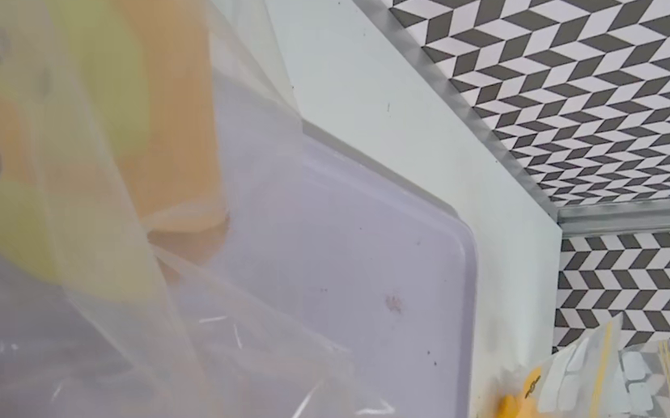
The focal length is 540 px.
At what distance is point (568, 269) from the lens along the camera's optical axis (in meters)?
0.787

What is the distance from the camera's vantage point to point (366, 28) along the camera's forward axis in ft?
1.337

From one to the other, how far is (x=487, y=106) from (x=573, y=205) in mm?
313

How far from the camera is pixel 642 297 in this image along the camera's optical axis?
28.84 inches

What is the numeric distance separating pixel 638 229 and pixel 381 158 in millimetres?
497

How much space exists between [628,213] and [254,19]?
61.5 centimetres

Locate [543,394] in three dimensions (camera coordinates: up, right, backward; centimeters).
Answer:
(-15.8, 18.5, -49.2)

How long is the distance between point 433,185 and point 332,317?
0.178 metres

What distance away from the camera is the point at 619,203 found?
758 millimetres

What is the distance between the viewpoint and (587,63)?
1.547ft

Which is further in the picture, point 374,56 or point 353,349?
point 374,56

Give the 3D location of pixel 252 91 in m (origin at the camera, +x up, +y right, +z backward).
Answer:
(0.057, -0.046, -0.304)

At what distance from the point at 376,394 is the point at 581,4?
0.932 ft

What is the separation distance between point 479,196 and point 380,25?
0.705ft

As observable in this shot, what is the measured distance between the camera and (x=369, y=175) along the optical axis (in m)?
0.386

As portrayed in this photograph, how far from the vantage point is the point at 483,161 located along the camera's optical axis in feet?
1.906

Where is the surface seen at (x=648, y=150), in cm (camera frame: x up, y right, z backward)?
(4.9, 31.5, -60.7)

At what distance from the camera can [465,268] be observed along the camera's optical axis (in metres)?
0.504

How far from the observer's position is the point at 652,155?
618 mm
